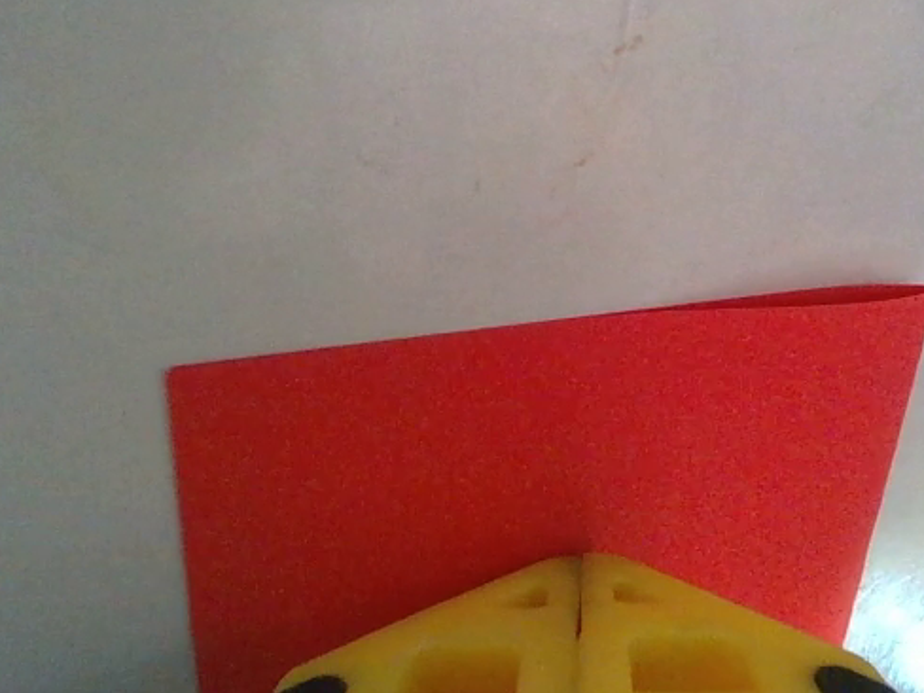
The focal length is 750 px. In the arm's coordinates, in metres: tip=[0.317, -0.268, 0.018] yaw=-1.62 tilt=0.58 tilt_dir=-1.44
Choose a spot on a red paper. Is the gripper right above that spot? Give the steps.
Red paper: at (707, 442)
Spot straight below the gripper: (577, 591)
Error right in the image ~ 0.019 m
Error up in the image ~ 0.017 m
Image right, in the arm's axes = (cos(yaw), sin(yaw)) = (cos(-1.62), sin(-1.62)) = (-0.049, -0.999)
Image up, in the arm's axes = (-sin(yaw), cos(yaw)) = (0.999, -0.049)
Move = error right * image right + error up * image up = 0.019 * (-0.049, -0.999) + 0.017 * (0.999, -0.049) = (0.016, -0.020) m
Goal = tip + move = (0.317, -0.268) + (0.016, -0.020) = (0.333, -0.288) m
Distance to move = sqrt(0.016**2 + (-0.020)**2) = 0.026 m
Lined up (within 0.02 m)? 0.026 >= 0.02, so no
